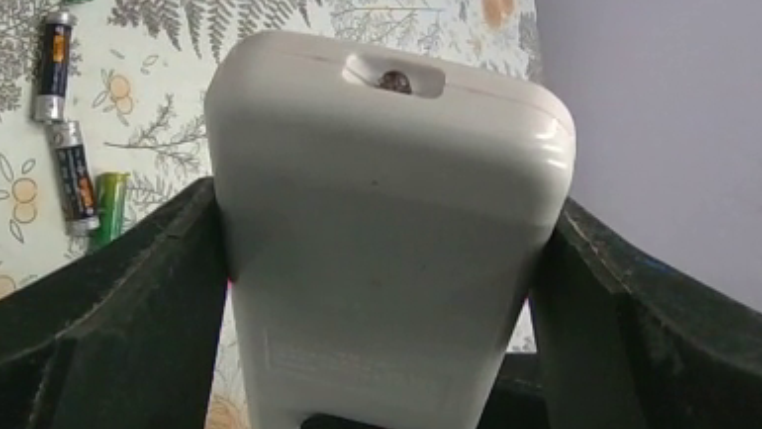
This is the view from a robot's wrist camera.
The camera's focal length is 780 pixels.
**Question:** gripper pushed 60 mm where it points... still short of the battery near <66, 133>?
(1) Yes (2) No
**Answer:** 1

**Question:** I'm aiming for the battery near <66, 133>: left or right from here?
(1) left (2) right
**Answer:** 1

